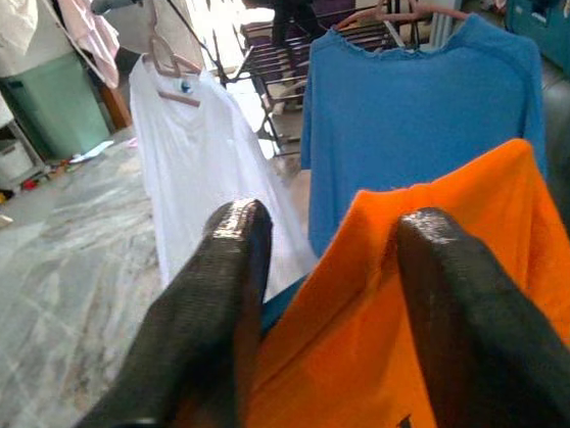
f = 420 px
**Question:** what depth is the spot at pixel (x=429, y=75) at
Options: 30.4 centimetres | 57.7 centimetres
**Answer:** 57.7 centimetres

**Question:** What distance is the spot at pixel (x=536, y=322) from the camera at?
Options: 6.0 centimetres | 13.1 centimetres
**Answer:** 6.0 centimetres

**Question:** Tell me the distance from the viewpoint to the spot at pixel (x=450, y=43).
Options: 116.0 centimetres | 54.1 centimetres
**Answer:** 54.1 centimetres

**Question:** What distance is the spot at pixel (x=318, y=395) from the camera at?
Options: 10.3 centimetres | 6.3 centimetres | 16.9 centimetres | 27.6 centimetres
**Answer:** 10.3 centimetres

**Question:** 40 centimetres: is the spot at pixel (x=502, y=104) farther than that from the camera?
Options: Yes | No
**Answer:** Yes

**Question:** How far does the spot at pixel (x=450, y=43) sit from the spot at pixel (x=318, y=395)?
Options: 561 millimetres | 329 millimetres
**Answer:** 561 millimetres

